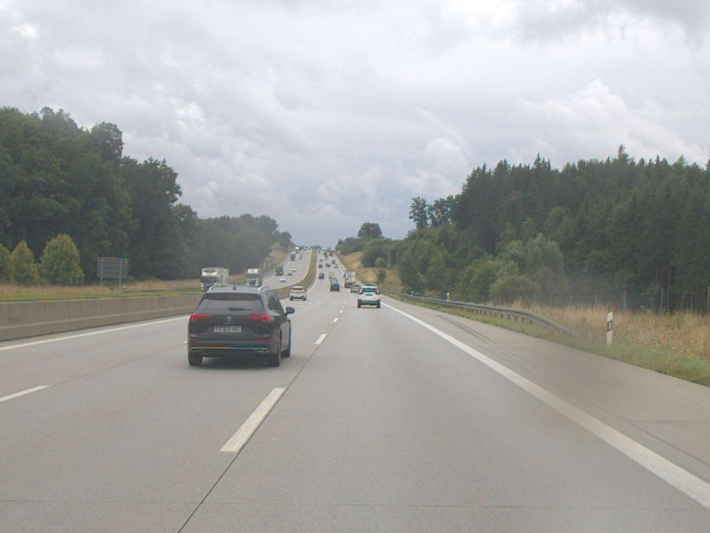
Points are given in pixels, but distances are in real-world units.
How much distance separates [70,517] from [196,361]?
33.4 ft

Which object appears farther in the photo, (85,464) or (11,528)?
(85,464)

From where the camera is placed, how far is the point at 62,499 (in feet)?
24.6

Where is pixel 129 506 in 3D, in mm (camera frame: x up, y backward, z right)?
(-1592, -7280, -1564)

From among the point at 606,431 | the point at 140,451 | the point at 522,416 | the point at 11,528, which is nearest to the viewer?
the point at 11,528

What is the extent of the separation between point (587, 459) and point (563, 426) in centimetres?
228

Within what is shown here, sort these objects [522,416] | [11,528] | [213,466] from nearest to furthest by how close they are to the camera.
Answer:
1. [11,528]
2. [213,466]
3. [522,416]

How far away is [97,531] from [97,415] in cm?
600

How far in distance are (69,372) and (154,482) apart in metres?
10.7

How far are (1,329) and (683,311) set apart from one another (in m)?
22.3

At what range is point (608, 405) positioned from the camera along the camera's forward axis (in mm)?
13877

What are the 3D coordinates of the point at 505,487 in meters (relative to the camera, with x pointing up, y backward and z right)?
(-1.63, -8.02, 1.17)

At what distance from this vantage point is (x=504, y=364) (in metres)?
21.0

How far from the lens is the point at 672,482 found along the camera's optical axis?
8257 millimetres

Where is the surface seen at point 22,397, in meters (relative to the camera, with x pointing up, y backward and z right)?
(-1.69, -14.11, -4.46)

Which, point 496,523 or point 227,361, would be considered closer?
point 496,523

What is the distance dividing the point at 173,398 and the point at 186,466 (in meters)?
5.47

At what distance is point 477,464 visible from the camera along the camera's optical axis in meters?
9.13

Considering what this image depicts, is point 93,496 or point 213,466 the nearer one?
point 93,496

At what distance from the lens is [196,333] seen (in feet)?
55.2

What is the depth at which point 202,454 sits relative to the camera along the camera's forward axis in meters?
9.59

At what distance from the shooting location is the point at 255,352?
17.0m

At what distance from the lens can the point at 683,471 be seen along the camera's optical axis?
886cm
